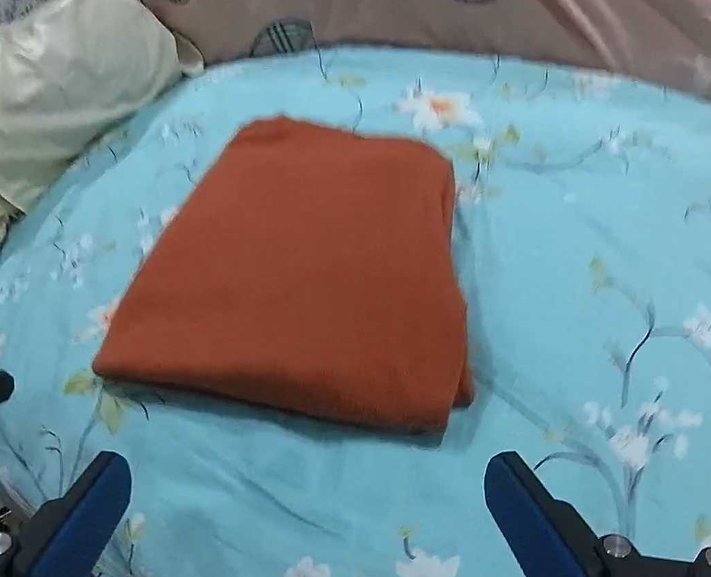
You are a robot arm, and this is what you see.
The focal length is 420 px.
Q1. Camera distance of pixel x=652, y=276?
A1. Around 9.8 inches.

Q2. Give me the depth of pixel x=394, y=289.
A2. Around 9.5 inches.

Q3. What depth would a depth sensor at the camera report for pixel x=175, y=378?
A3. Around 8.8 inches.

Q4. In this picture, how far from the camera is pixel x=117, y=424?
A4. Around 8.9 inches.

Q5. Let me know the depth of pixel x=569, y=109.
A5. Around 17.0 inches.

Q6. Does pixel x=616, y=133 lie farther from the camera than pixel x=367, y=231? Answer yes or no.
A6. Yes.

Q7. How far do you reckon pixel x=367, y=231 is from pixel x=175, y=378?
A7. Around 6.1 inches.

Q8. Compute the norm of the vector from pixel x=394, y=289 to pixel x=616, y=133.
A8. Around 13.9 inches.

